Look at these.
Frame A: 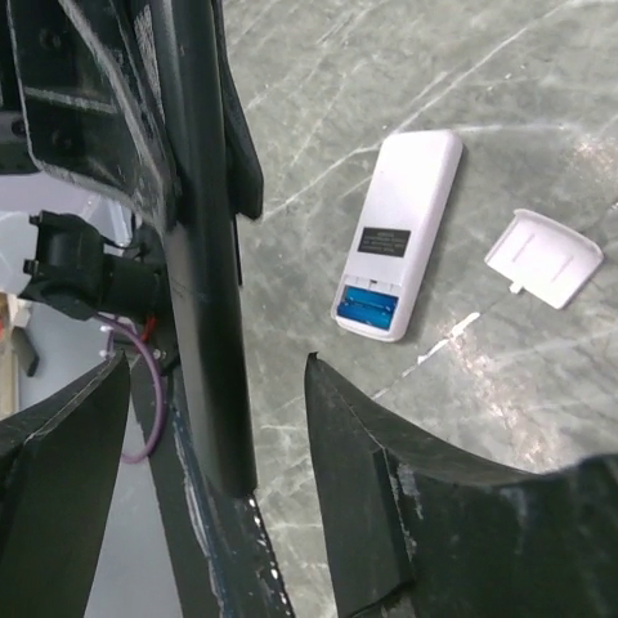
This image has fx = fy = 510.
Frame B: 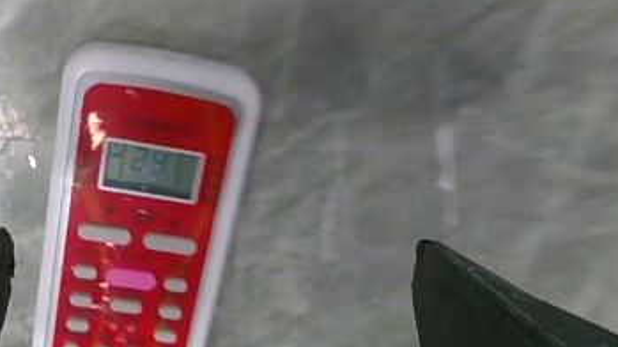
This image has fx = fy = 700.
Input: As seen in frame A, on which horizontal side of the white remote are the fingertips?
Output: Left
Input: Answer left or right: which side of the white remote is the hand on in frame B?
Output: Right
